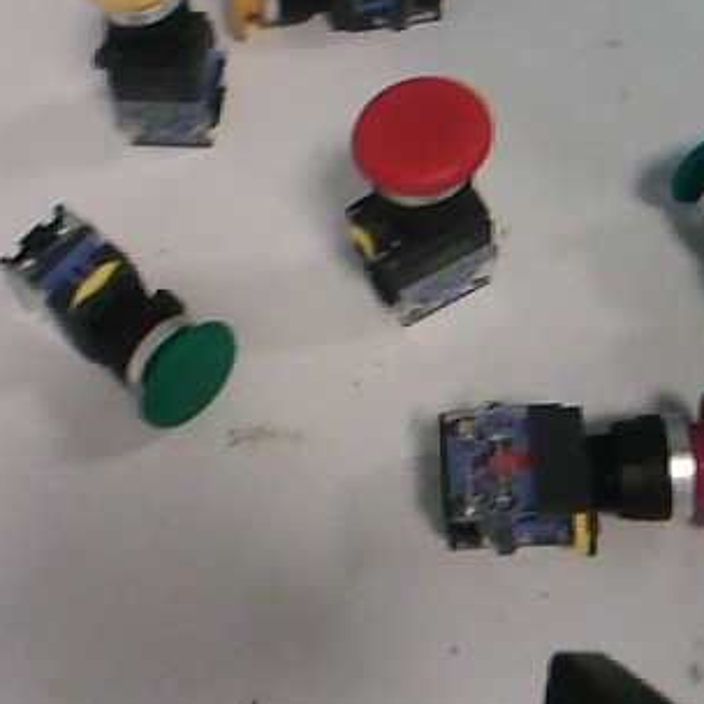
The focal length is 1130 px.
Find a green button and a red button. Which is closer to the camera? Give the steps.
Green button: pixel (188, 369), depth ≈ 34.5 cm
Red button: pixel (424, 133), depth ≈ 30.8 cm
Comparison: 30.8 < 34.5
Closer: red button
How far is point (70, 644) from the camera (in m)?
0.340
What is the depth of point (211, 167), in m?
0.407
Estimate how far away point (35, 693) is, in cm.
33.5
